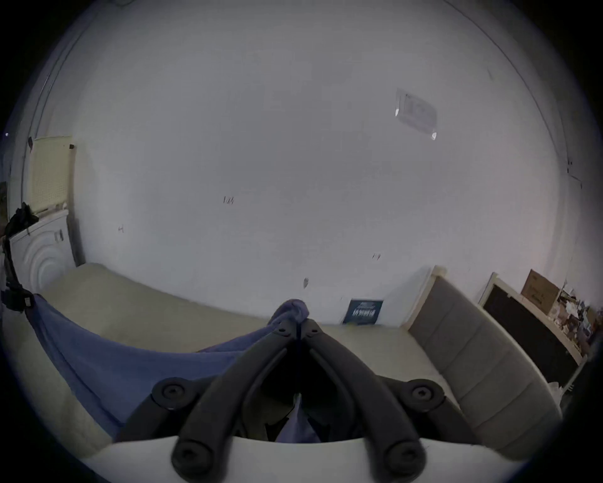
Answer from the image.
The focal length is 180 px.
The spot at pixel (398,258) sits seventy-one centimetres from the camera.
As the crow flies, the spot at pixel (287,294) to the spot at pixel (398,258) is fifty-one centimetres.
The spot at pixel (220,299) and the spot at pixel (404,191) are ninety centimetres apart.
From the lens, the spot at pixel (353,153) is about fifty-seven centimetres away.
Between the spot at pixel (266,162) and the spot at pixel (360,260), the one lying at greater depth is the spot at pixel (360,260).
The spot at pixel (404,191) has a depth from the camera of sixty-two centimetres.
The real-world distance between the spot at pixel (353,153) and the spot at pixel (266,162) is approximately thirty centimetres.
